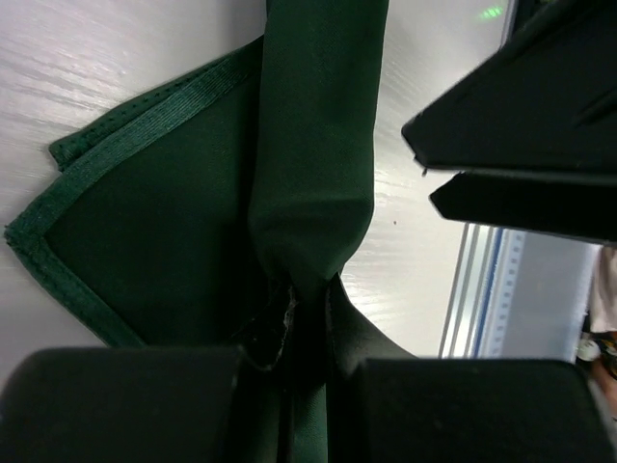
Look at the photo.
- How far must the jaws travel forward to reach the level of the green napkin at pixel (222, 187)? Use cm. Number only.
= 1.2
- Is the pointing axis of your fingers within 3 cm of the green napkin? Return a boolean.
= False
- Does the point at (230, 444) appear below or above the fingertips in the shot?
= Below
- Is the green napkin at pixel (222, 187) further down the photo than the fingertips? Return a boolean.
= False
